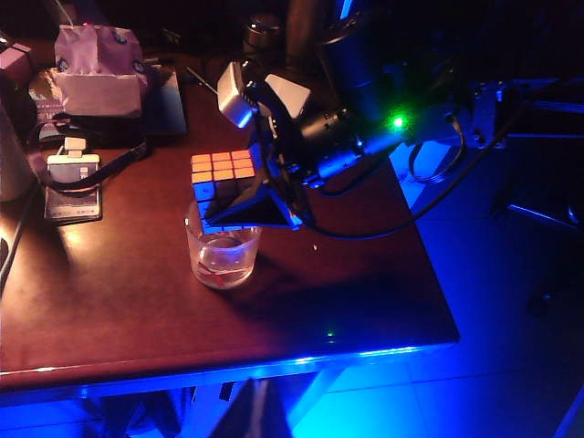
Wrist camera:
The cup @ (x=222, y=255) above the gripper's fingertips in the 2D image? Yes.
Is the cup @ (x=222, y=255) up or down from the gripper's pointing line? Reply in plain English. In the gripper frame, pointing straight at the cup @ (x=222, y=255) requires the gripper to move down.
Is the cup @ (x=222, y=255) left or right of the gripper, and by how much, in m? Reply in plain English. The side-to-side move that centers the gripper on the cup @ (x=222, y=255) is 0.073 m left.
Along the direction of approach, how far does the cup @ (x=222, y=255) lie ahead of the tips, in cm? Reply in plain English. Measured along the approach axis, the fingertips are short of the cup @ (x=222, y=255) by 28.8 cm.
